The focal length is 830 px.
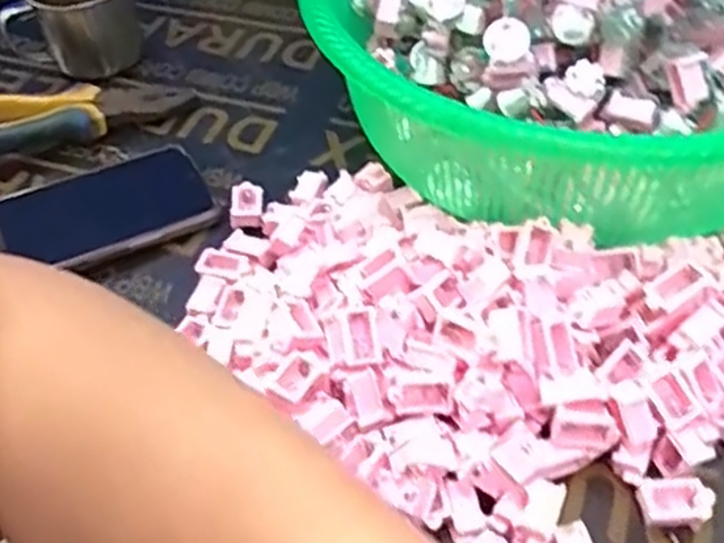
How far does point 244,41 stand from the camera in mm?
638

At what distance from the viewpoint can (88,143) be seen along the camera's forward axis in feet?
1.843

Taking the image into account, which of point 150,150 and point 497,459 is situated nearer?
point 497,459

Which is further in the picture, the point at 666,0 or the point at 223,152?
the point at 223,152

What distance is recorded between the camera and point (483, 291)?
0.396 meters

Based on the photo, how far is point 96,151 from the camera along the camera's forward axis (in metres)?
0.551

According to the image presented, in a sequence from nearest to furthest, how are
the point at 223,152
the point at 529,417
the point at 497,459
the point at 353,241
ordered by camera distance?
1. the point at 497,459
2. the point at 529,417
3. the point at 353,241
4. the point at 223,152

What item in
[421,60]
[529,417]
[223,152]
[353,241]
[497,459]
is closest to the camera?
[497,459]

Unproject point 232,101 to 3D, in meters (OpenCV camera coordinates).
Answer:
(-0.092, -0.121, 0.590)

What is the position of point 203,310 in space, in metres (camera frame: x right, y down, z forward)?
(-0.085, 0.021, 0.446)

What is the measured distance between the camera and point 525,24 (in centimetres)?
46.2

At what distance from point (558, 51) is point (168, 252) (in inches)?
10.20

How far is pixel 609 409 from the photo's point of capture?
381 mm

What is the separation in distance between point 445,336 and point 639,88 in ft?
0.674

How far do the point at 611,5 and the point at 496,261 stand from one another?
160mm

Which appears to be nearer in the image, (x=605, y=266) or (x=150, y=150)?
(x=605, y=266)

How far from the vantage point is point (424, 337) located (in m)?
0.399

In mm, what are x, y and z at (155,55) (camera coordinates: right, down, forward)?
(-158, -165, 628)

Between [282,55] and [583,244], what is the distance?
31.1cm

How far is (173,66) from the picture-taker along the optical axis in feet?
2.051

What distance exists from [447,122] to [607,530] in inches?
7.82

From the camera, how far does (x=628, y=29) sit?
1.512 ft

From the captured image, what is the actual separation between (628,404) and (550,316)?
52mm
